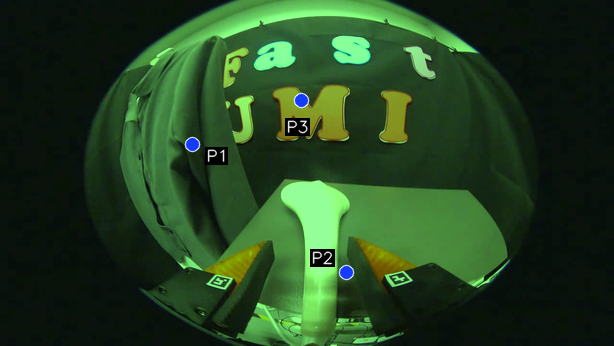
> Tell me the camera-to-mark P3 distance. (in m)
About 0.668 meters.
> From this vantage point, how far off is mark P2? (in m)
Depth: 0.169 meters.
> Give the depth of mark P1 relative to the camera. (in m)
Maybe 0.141 meters.
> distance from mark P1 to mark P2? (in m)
Estimated: 0.265 meters.
